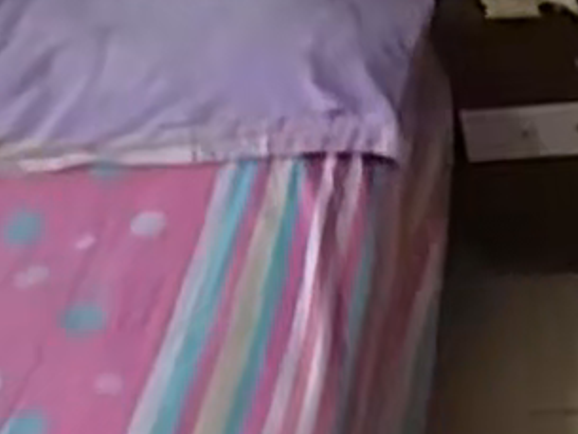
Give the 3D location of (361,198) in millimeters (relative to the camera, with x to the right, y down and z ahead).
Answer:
(82, -21, 1529)

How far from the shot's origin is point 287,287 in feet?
4.71

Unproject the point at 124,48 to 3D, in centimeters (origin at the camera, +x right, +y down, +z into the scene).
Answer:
(-19.7, -20.3, 165.8)

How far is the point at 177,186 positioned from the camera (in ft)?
5.25

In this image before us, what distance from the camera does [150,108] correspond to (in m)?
1.63

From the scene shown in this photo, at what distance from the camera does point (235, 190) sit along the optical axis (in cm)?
156.5

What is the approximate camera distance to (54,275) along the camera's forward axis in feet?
4.99

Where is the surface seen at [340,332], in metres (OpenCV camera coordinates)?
(0.053, 0.118, 1.392)

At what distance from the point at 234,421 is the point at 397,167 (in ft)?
1.35

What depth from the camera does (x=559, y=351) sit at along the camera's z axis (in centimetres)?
181.9

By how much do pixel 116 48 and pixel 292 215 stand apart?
32.4 cm

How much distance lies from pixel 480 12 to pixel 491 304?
405 mm

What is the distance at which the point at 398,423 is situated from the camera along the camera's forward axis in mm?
1449

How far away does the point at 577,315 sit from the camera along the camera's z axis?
187.6 centimetres

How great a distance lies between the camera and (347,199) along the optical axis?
1.53 m
